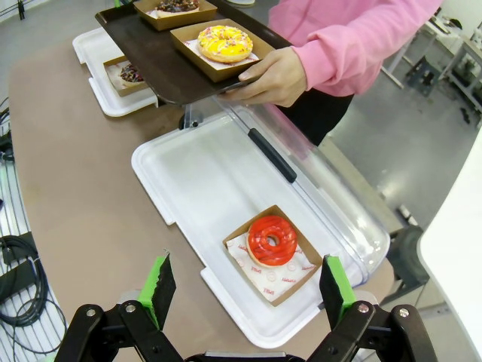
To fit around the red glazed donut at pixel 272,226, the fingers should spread 8.7 centimetres.
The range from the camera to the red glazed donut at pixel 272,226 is 48.0 centimetres.
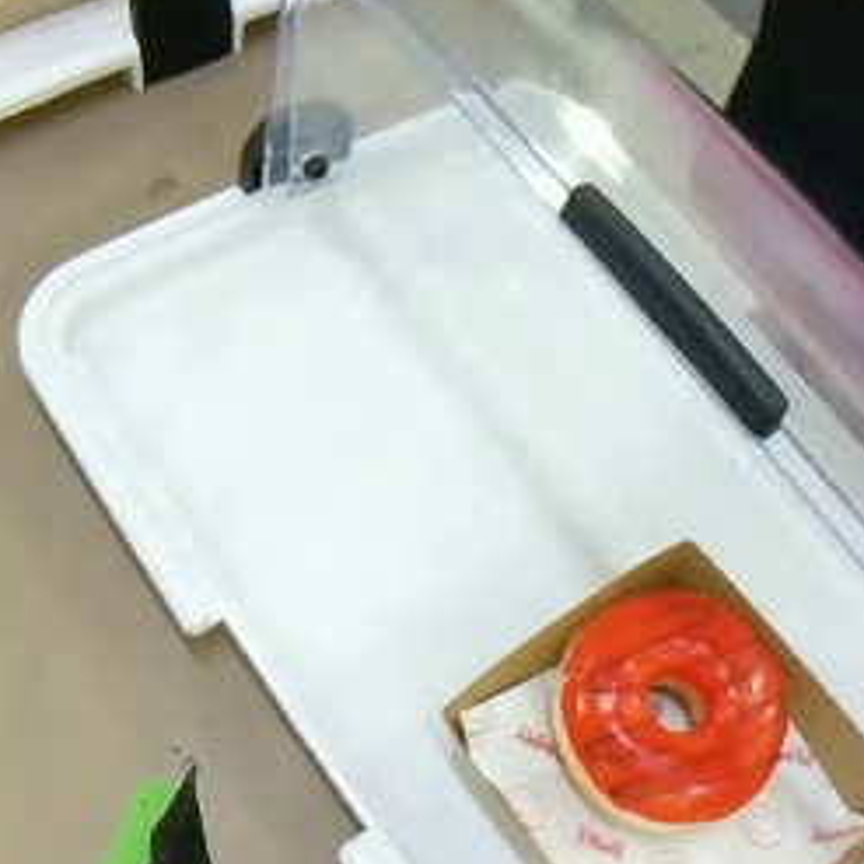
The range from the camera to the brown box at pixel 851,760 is 48.4 centimetres.
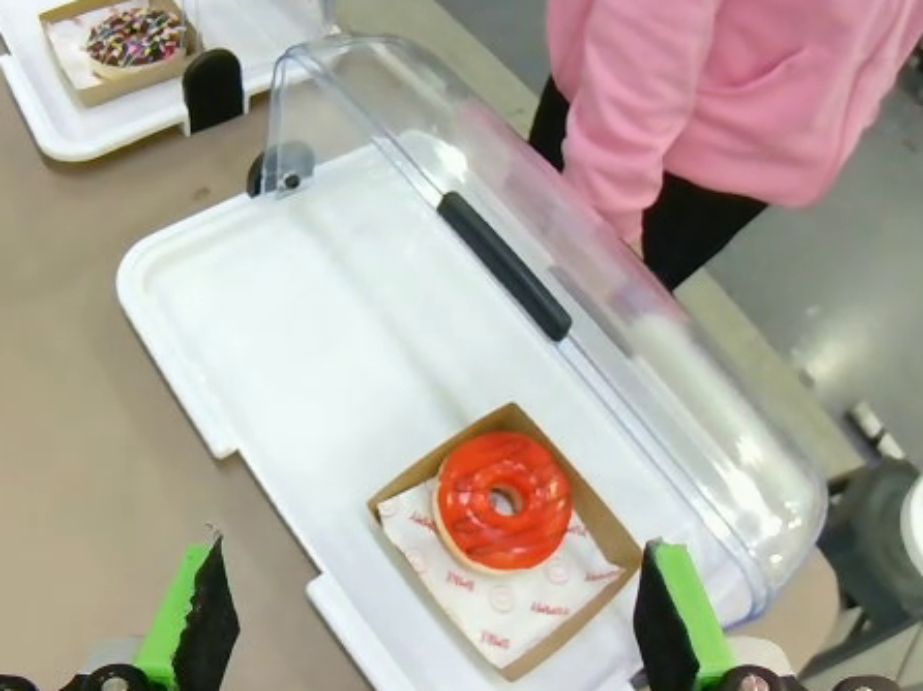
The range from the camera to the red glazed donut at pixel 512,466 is 47.9 centimetres.
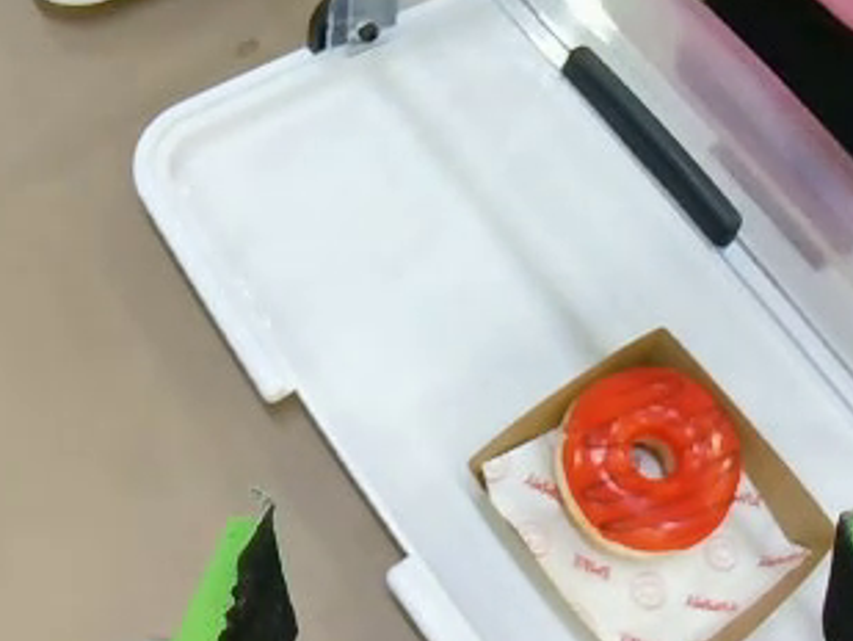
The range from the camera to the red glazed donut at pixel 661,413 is 47.9 centimetres.
